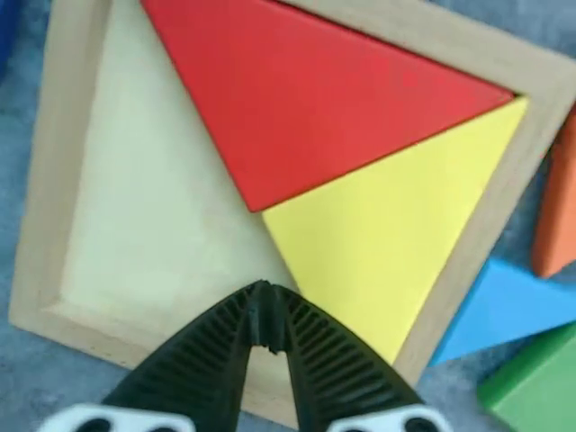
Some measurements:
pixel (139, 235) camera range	134 millimetres
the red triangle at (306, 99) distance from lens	110 millimetres
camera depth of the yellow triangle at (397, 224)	117 millimetres
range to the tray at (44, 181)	124 millimetres
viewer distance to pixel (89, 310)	142 millimetres
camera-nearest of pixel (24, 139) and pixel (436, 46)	pixel (436, 46)
